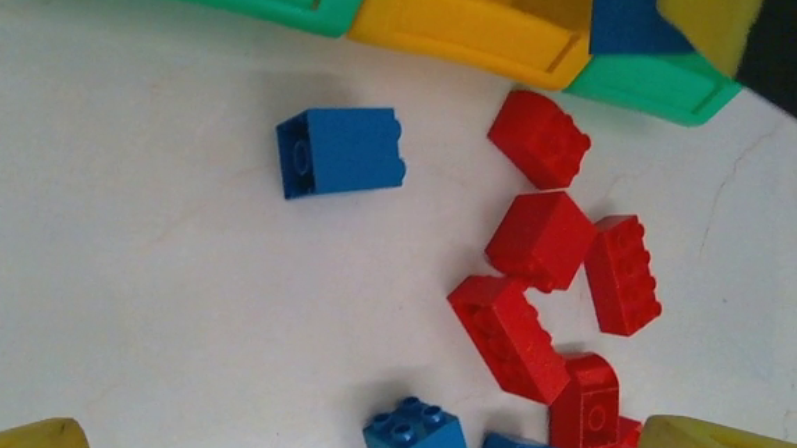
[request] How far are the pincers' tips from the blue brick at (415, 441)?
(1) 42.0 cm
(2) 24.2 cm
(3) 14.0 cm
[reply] (3)
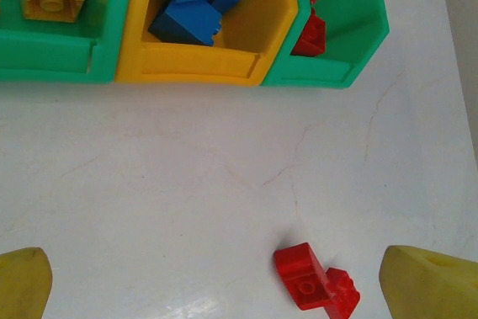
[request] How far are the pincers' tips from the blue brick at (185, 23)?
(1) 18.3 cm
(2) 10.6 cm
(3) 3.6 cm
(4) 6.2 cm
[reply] (1)
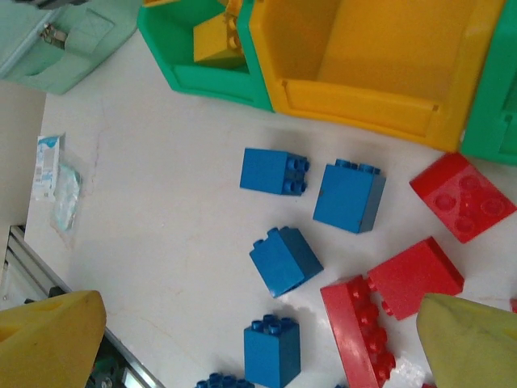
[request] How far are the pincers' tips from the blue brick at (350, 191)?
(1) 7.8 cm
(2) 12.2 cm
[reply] (2)
